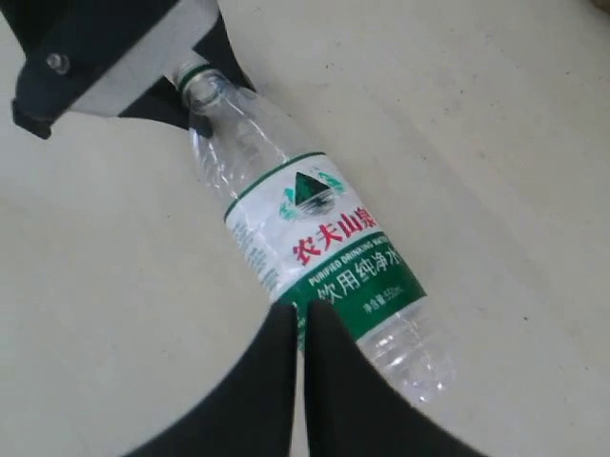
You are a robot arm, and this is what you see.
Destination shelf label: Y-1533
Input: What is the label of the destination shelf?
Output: Y-1533
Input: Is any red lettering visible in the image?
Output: Yes
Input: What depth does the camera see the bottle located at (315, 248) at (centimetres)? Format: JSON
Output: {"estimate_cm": 19.4}
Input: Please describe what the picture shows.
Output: A clear plastic bottle with a white and green label lies on a pale surface, with a black and grey gripper at its capped end and black gripper fingers at the bottom edge of the view.
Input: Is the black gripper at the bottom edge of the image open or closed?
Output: Closed
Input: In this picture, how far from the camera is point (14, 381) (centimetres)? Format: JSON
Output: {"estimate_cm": 31.9}
